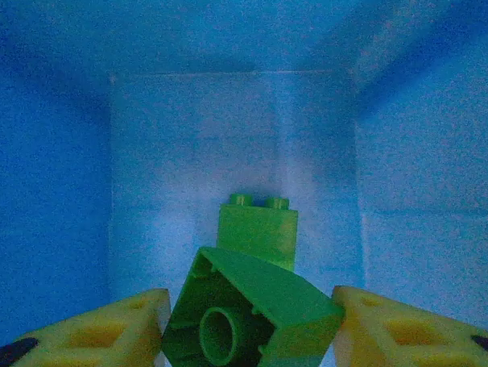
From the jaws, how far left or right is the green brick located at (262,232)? Probably 0.5 cm right.
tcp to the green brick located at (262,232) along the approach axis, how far Looks like 3.6 cm.
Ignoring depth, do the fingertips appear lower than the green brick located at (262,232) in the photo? Yes.
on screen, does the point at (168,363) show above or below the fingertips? The point at (168,363) appears below the fingertips in the photo.
